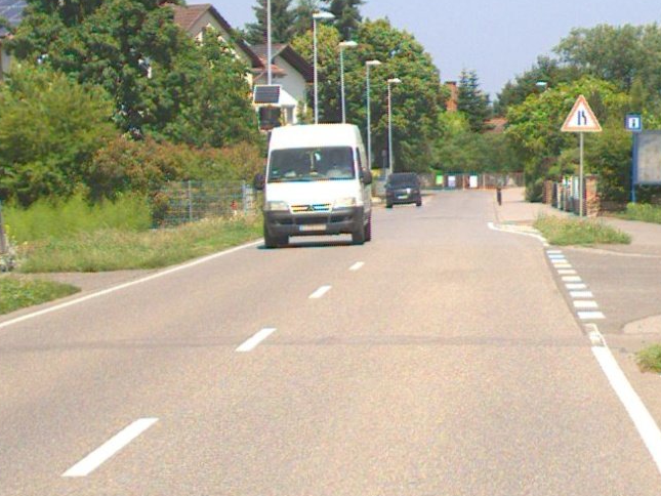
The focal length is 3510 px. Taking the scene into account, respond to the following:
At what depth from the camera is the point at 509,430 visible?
807 inches

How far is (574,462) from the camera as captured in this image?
1849 centimetres

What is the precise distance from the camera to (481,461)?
60.7 ft

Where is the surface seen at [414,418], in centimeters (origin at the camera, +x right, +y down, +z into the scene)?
(51, 103, 2130)

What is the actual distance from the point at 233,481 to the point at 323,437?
112 inches

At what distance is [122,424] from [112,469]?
3.34 metres

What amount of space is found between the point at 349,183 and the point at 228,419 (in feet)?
161

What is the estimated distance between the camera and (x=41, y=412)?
2245cm

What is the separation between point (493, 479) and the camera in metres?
17.5

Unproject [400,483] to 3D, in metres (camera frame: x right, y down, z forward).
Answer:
(0.34, 1.15, 17.21)

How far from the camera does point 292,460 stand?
18497 millimetres

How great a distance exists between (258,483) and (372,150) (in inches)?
2143

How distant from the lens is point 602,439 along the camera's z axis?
19.9m

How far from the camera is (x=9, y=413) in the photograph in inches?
887

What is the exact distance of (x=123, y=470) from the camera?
1788 cm

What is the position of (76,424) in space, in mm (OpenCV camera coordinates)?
(-1540, 1065, 21439)
